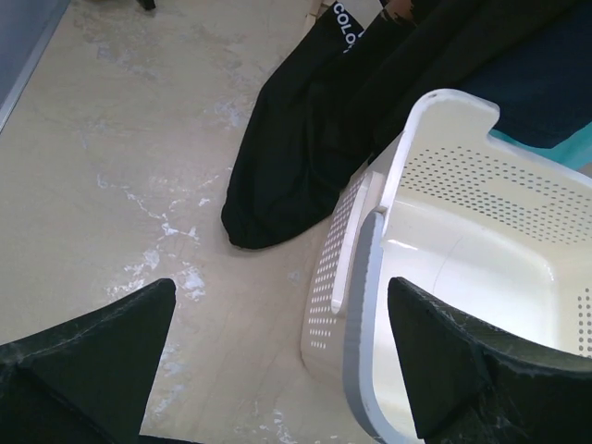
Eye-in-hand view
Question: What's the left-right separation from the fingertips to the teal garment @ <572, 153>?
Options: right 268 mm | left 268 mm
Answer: right 268 mm

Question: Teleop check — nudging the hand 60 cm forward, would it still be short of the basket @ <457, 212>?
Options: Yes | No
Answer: No

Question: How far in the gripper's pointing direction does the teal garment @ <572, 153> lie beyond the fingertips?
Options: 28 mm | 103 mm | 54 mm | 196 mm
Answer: 196 mm

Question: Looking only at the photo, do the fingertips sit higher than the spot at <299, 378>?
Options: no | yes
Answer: yes

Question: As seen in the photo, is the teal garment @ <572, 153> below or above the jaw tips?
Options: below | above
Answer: above

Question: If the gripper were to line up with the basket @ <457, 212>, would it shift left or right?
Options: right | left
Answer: right

